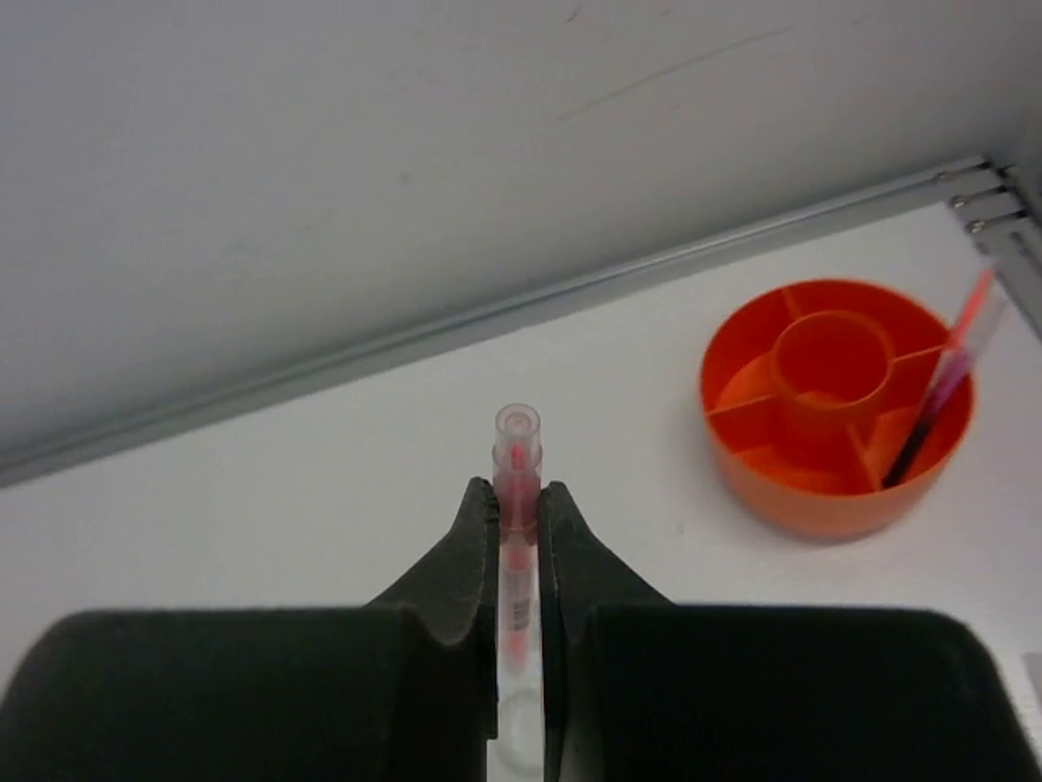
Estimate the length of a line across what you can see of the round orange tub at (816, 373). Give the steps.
Real size ≈ 13.8 cm
Edges: (718, 461), (941, 353)
Apparent size = √((941 - 718)² + (461 - 353)²) = 248 px
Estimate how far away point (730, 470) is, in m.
0.388
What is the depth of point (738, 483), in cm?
39.4
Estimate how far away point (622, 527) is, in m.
0.466
